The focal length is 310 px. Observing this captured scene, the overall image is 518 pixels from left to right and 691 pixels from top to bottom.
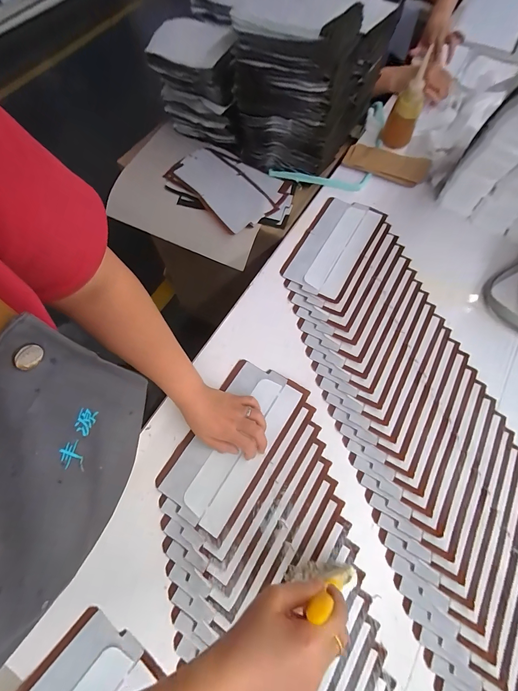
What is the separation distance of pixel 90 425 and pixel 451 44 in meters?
1.10

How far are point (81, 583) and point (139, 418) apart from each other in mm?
325

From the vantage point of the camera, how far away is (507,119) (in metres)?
0.44

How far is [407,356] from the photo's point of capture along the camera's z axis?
1.664ft

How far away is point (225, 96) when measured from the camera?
0.63 metres

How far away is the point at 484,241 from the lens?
0.62 m

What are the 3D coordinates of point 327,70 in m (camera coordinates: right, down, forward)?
(0.113, -0.450, 0.506)

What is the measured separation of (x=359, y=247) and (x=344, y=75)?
1.086ft

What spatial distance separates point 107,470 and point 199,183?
0.76 metres

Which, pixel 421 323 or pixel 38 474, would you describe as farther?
pixel 421 323

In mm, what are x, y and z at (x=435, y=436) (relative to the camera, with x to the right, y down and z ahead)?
(259, 133, 455)

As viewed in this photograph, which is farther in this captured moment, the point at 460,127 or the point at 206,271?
the point at 206,271

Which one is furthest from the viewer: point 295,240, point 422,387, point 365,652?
point 295,240

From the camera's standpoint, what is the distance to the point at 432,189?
63.8 cm

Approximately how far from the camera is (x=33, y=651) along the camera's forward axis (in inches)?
14.74

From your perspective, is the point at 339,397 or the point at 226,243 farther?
the point at 226,243

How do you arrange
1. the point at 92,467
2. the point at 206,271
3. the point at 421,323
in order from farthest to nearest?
the point at 206,271 → the point at 421,323 → the point at 92,467

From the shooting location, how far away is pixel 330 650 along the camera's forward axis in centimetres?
25.3

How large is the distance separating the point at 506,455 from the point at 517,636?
0.21m

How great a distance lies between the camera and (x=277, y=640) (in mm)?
245

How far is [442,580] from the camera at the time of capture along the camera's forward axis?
0.39m

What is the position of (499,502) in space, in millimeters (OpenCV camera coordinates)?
(329, 215, 424)

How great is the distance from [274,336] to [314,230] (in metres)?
0.25
